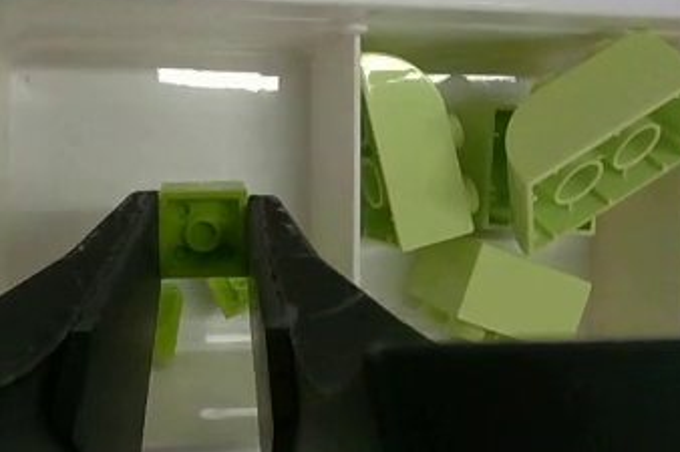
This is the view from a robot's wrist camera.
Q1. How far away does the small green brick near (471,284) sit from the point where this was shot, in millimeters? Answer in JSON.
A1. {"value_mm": 184}

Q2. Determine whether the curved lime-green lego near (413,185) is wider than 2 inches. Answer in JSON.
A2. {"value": false}

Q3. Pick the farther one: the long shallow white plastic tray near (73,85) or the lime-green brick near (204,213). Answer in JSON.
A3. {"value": "long shallow white plastic tray"}

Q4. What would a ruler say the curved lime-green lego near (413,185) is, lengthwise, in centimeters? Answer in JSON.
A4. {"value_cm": 4.2}

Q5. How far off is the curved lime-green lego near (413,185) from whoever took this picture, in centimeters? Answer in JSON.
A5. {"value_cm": 18.2}

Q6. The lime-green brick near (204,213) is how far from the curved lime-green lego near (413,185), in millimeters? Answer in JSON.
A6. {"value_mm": 57}

